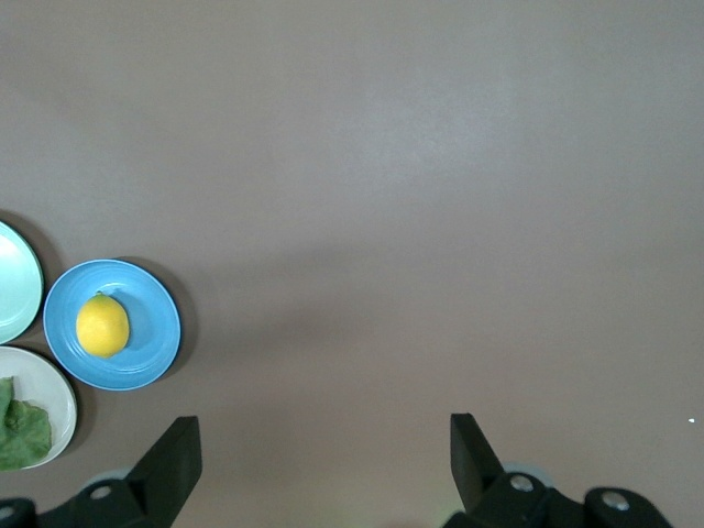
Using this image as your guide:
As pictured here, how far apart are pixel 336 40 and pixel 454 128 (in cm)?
19.8

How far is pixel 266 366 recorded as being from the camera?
0.64 metres

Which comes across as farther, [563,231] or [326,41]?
[563,231]

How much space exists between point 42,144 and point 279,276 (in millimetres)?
379

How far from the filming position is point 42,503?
68.5 cm

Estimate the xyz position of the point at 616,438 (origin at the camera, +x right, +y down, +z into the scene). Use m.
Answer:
(0.407, 0.269, 0.656)

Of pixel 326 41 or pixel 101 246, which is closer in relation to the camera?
pixel 326 41

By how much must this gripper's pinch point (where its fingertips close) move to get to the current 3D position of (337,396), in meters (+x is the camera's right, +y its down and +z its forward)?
(-0.016, 0.140, 0.485)

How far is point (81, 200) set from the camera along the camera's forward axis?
1.976 ft

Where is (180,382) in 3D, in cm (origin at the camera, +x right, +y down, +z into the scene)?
(-26.5, 17.8, 64.7)

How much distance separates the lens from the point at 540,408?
64.9 cm

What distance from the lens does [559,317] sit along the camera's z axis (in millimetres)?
624

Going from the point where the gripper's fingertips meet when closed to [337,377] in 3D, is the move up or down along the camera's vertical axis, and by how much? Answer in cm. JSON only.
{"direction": "down", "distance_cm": 11.0}

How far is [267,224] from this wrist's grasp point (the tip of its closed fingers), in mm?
471

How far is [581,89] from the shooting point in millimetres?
570

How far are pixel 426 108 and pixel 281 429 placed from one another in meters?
0.52

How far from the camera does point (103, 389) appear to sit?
65.1 centimetres

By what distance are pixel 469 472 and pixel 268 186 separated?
0.53 m

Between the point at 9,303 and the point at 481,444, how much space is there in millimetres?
730

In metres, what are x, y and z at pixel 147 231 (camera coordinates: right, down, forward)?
(-0.297, -0.049, 0.609)

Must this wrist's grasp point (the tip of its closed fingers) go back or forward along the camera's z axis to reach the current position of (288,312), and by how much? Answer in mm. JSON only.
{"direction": "forward", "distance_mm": 463}

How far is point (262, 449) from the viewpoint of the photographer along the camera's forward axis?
665 millimetres

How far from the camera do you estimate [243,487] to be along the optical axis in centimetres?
67.7

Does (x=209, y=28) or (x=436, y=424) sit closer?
(x=209, y=28)

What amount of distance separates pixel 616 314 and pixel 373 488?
0.46 metres
